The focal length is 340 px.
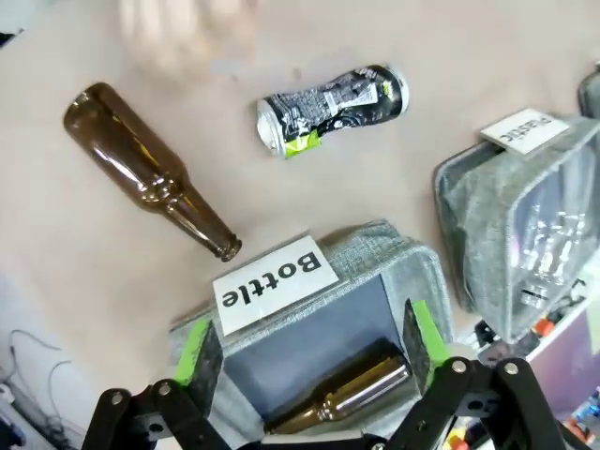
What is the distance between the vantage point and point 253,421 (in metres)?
0.376

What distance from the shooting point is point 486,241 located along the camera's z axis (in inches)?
12.15

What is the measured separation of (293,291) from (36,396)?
386mm

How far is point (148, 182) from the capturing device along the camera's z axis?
25.0 centimetres

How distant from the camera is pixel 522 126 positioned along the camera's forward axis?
0.350 m

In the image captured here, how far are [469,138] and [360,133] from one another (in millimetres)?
149

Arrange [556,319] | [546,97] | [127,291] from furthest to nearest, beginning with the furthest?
[556,319]
[546,97]
[127,291]

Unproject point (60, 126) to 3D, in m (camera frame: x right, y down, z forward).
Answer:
(-0.227, -0.099, 0.255)

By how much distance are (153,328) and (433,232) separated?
341 millimetres

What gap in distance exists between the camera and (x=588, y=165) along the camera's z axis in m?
0.384

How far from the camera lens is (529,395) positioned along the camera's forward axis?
0.075m

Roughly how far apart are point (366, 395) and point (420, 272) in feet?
0.551

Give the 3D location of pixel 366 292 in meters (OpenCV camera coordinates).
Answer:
(0.076, 0.071, 0.381)

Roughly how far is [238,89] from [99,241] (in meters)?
0.199

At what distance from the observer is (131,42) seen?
0.253 m

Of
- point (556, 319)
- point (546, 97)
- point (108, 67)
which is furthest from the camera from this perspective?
point (556, 319)

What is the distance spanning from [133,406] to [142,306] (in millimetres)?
263

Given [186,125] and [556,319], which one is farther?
[556,319]

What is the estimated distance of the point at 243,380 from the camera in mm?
369

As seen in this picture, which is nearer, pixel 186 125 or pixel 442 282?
pixel 186 125

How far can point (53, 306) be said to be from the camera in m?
0.296

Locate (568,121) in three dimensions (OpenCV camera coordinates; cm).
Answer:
(35.6, -14.4, 33.3)

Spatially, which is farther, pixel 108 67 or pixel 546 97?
pixel 546 97
